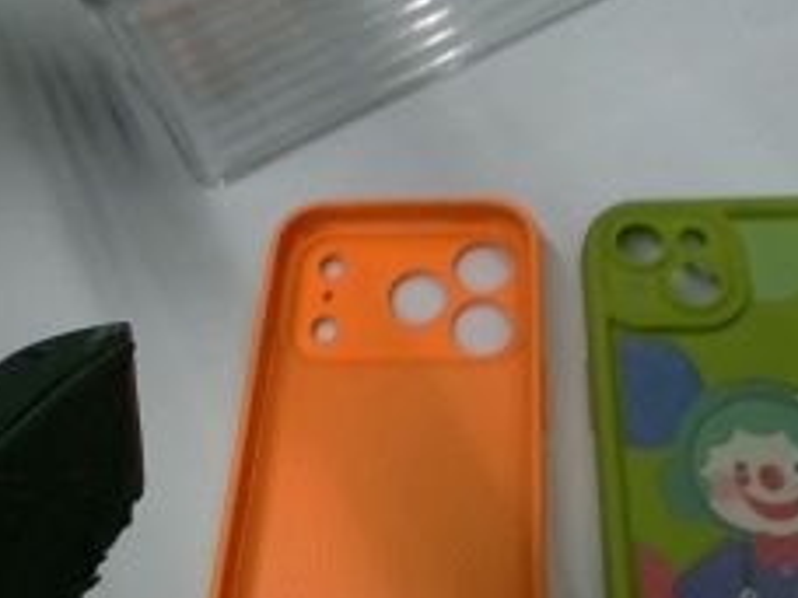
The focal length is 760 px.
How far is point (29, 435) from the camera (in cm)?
6.6
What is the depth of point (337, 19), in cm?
28.2
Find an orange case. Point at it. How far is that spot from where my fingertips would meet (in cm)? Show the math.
Where the fingertips would meet: pixel (494, 334), depth: about 11.2 cm
Orange case: pixel (379, 585), depth: about 17.8 cm
Forward = object depth - fingertip depth = 17.8 - 11.2 = 6.6 cm
Right of the fingertips: about -2.1 cm
Down from the fingertips: about 6.3 cm
Straight-line distance = sqrt(forward^2 + right^2 + down^2) = sqrt(6.6^2 + (-2.1)^2 + 6.3^2) = 9.4 cm
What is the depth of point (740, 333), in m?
0.191
